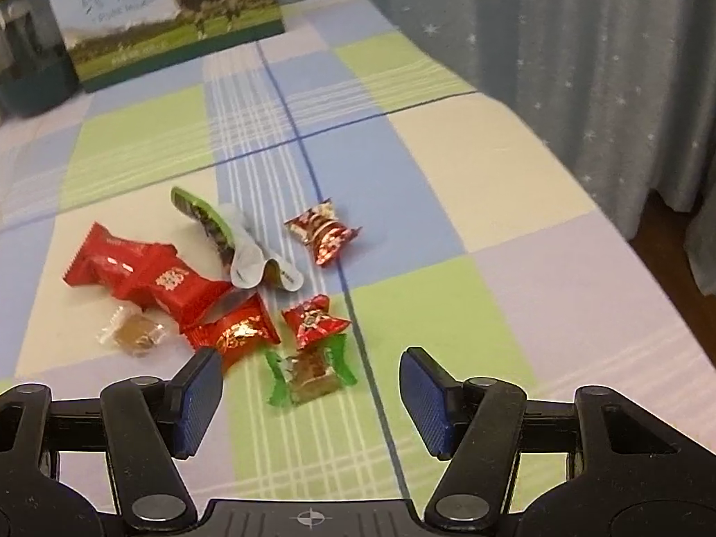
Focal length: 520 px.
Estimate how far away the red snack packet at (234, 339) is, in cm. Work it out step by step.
True size ≈ 2.4 cm
Edges: (223, 317), (243, 357)
Size in the image = √((243 − 223)² + (357 − 317)²) = 45 px
Distance = focal length × true size ÷ size in the image = 520 × 2.4 ÷ 45 = 27.7 cm
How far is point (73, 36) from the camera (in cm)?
56.7
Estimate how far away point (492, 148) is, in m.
0.372
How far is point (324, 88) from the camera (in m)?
0.485
